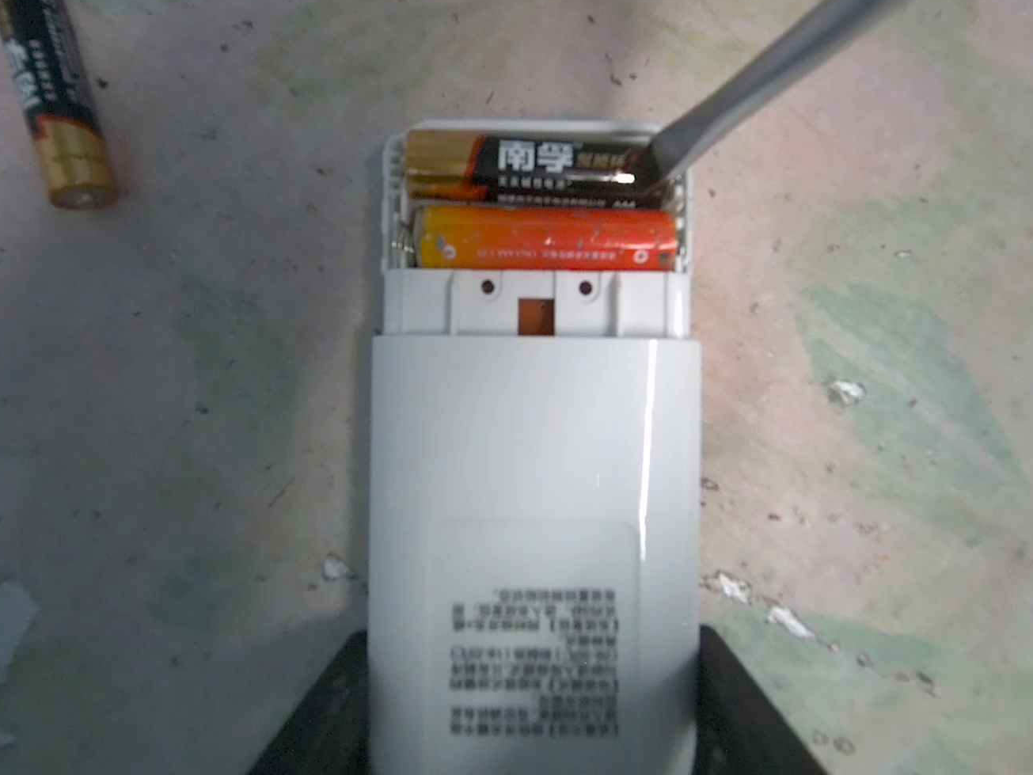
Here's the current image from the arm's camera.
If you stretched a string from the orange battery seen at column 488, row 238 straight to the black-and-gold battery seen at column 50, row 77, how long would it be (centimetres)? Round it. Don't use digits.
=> eight centimetres
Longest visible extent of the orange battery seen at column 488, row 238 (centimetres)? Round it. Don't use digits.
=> four centimetres
